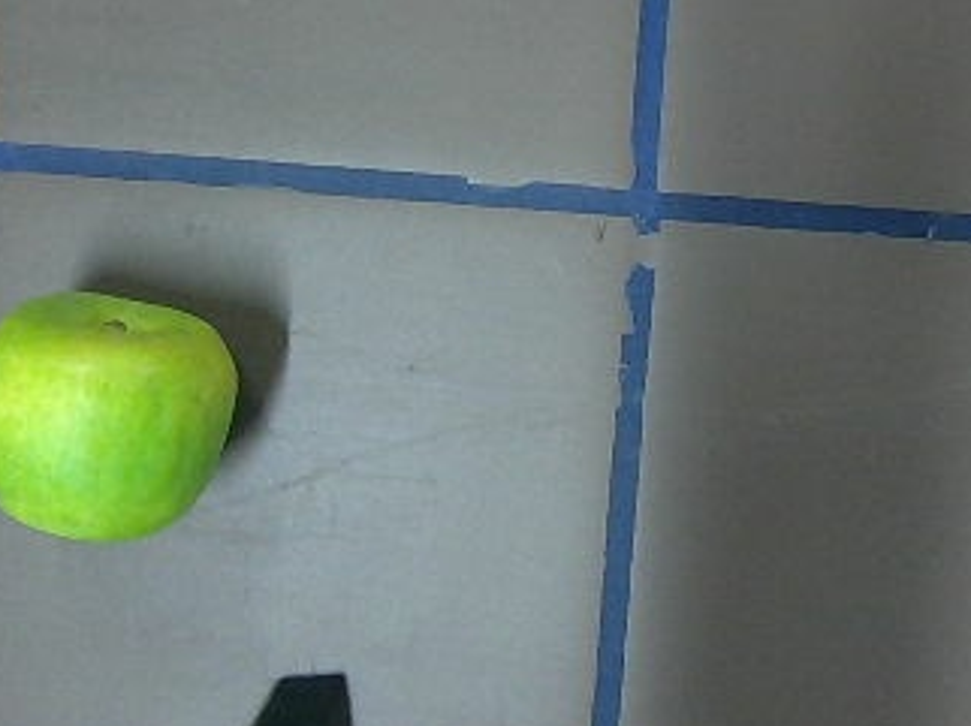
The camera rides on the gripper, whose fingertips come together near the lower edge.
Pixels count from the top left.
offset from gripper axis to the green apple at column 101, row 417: 19 centimeters left, 4 centimeters down.
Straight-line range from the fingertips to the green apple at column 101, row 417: 33 centimeters.
